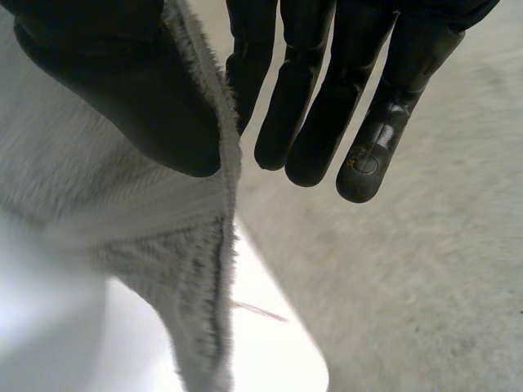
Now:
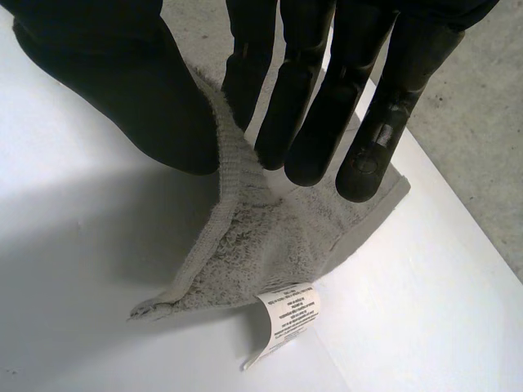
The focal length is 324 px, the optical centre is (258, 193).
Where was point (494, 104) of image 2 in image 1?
[287, 196]
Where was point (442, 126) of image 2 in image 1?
[254, 209]
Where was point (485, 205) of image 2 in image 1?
[286, 275]
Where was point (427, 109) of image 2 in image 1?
[244, 194]
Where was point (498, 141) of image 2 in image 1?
[292, 225]
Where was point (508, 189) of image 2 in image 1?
[300, 263]
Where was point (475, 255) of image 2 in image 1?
[269, 321]
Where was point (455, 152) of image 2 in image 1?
[264, 231]
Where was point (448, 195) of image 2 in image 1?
[256, 268]
